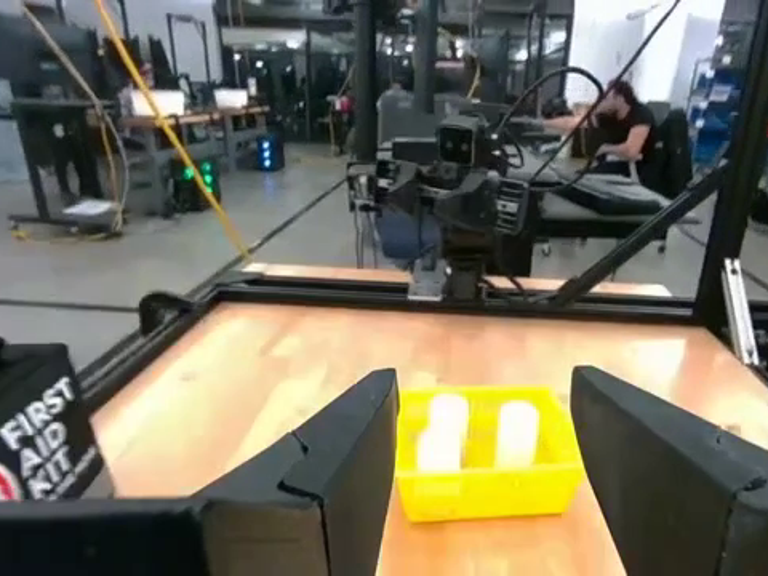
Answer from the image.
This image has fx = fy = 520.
The yellow tray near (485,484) — how far ahead of the fingertips along the approach axis?
(A) 32 cm (B) 20 cm
B
What move in the plane perpendicular to the gripper's axis makes the tool tip face the yellow tray head-on?
(A) right by 2 cm / down by 20 cm (B) left by 2 cm / down by 20 cm (C) left by 2 cm / up by 20 cm (D) right by 2 cm / up by 20 cm
A
